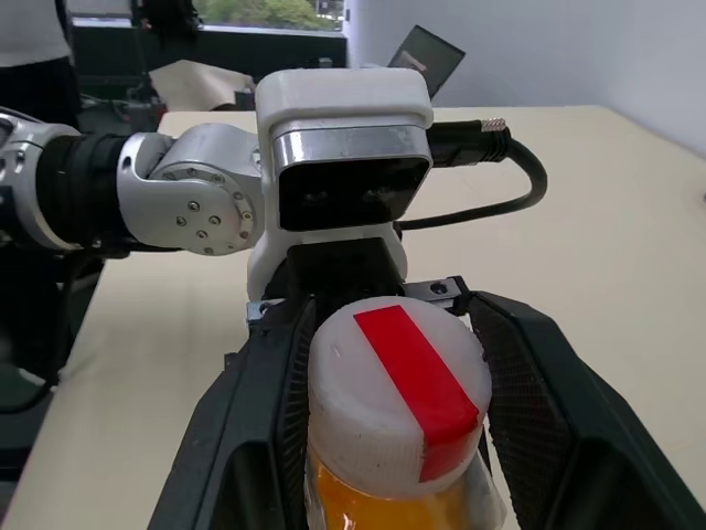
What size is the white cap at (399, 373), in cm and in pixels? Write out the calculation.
Actual size ≈ 4.1 cm
Edge pixels: (399, 297), (399, 497)
Apparent size = 497 − 297 = 200 px
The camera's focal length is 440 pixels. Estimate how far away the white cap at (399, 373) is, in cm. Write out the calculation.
Distance from the camera = focal length × actual size / apparent size = 440 × 4.1 / 200 = 9.0 cm
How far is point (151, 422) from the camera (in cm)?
25.7
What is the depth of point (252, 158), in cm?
20.8
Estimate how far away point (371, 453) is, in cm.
7.7
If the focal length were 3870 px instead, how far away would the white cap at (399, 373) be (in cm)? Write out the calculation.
Distance from the camera = focal length × actual size / apparent size = 3870 × 4.1 / 200 = 79.3 cm
